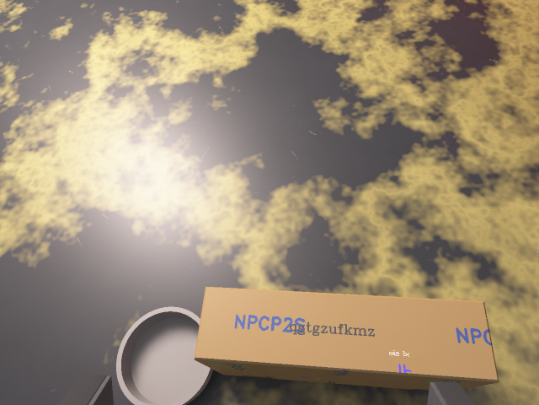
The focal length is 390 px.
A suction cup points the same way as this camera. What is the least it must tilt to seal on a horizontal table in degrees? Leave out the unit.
29
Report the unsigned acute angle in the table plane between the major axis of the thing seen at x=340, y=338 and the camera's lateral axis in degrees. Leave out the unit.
4
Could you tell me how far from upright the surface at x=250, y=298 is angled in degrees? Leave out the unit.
90
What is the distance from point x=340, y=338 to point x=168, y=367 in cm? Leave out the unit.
11
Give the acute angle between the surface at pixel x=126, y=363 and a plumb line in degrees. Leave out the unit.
5
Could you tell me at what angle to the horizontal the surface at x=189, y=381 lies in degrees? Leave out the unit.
0
